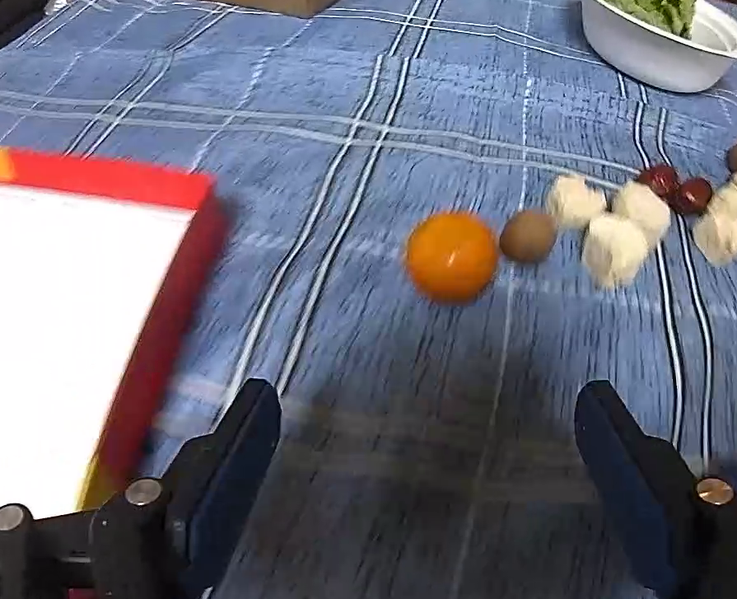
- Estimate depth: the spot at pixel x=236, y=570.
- 13 cm
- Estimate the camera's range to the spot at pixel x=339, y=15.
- 33 cm
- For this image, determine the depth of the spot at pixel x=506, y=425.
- 16 cm
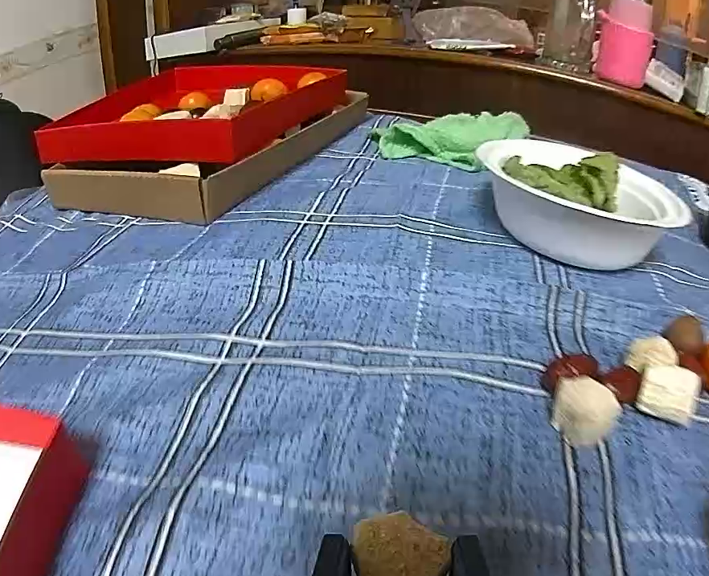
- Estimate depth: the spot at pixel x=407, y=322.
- 24 cm
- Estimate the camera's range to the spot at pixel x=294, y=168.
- 44 cm
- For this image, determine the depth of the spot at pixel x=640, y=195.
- 32 cm
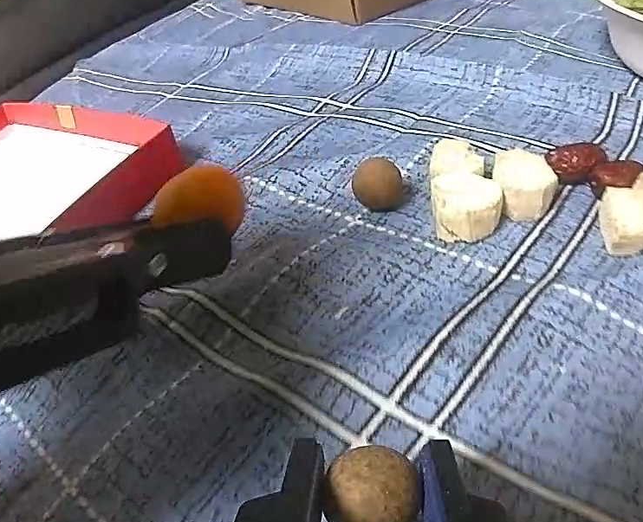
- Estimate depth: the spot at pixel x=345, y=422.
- 16 cm
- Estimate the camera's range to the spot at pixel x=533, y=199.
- 20 cm
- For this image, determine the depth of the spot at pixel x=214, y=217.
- 17 cm
